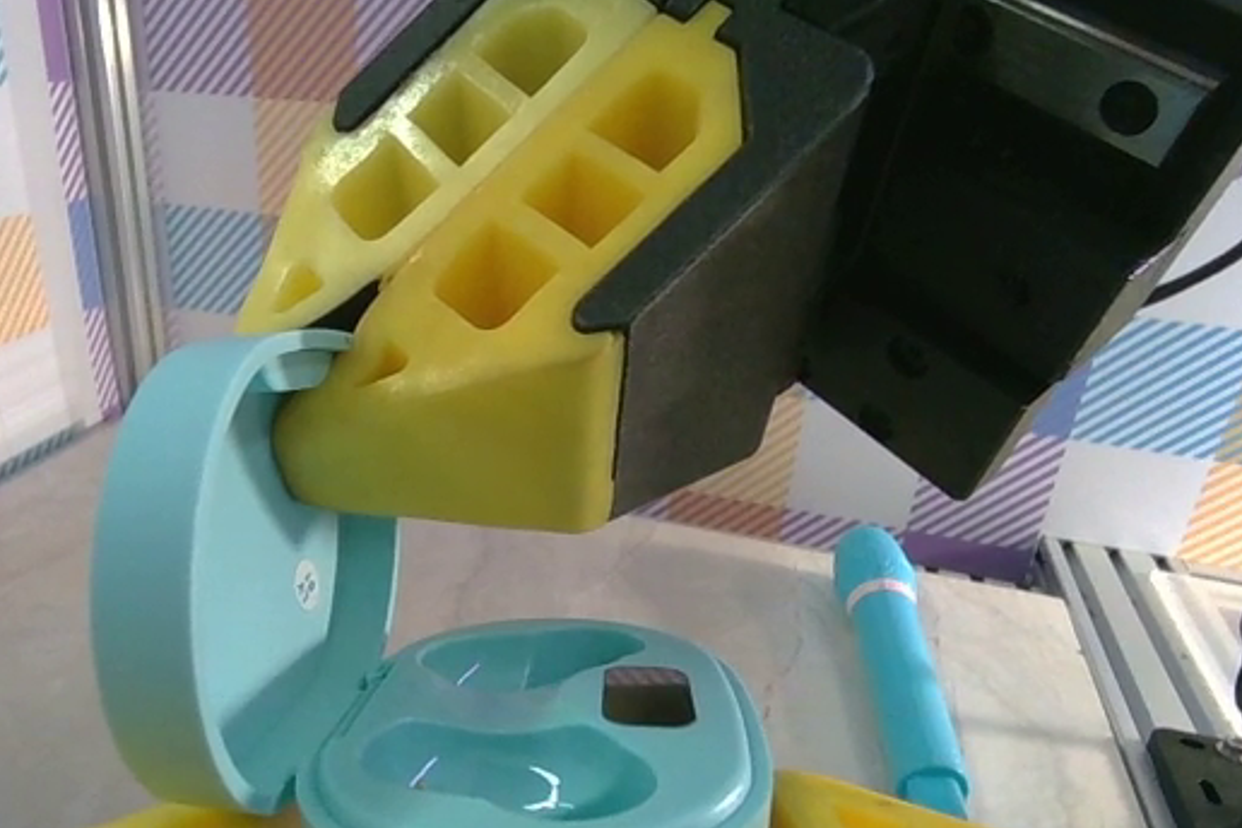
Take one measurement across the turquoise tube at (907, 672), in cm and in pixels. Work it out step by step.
Real span ~ 3.5 cm
Endpoints: (864, 684), (934, 666)
Apparent span = sqrt((934 - 864)**2 + (684 - 666)**2) = 72 px
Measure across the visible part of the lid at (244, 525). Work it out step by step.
Real span ~ 3.8 cm
Endpoints: (244, 338), (244, 809)
Apparent span = 809 - 338 = 471 px
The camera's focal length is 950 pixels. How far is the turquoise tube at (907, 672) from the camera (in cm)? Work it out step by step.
Distance from the camera = focal length * real span / apparent span = 950 * 3.5 / 72 = 46.2 cm
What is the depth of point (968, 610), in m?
0.579
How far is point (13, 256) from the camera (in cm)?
69.3
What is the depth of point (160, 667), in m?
0.066
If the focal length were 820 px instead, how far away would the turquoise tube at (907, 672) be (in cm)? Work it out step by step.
Distance from the camera = focal length * real span / apparent span = 820 * 3.5 / 72 = 39.9 cm
